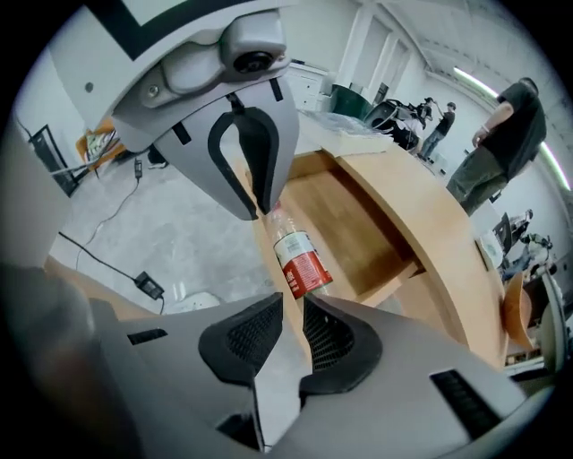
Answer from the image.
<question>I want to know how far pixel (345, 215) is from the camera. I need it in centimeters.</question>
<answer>29.3 centimeters</answer>
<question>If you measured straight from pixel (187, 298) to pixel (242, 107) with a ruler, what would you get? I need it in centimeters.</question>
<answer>57.0 centimeters</answer>
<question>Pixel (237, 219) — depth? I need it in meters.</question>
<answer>0.653 meters</answer>
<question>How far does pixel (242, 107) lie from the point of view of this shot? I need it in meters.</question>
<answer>0.064 meters</answer>
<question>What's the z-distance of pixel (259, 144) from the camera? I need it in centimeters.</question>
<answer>10.4 centimeters</answer>
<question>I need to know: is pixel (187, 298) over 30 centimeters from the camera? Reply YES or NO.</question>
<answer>YES</answer>
